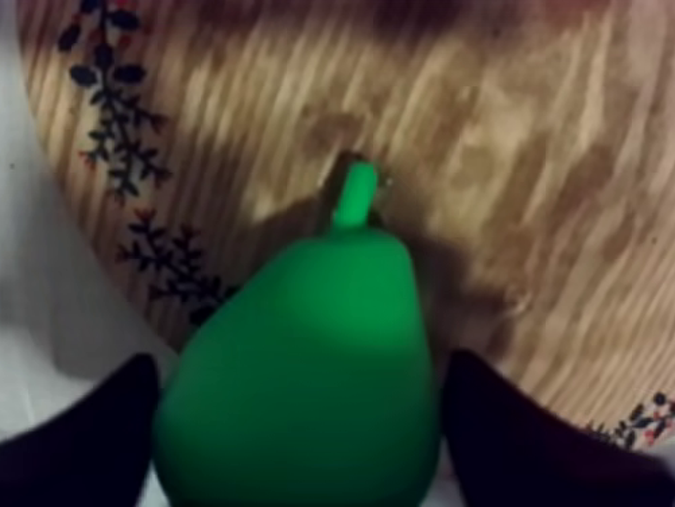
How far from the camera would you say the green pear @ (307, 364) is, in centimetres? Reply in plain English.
The range from the camera to the green pear @ (307, 364) is 9.1 centimetres.
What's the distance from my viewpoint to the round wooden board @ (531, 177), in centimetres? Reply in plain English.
The camera sees the round wooden board @ (531, 177) at a depth of 13.5 centimetres.
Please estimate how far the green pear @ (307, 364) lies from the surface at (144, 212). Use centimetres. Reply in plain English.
The distance from the green pear @ (307, 364) to the surface at (144, 212) is 6.5 centimetres.
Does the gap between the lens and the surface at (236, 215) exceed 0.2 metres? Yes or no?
no
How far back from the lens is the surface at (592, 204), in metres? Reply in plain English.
From the viewpoint of this photo, the surface at (592, 204) is 0.138 metres away.
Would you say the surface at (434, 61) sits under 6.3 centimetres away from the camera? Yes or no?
no
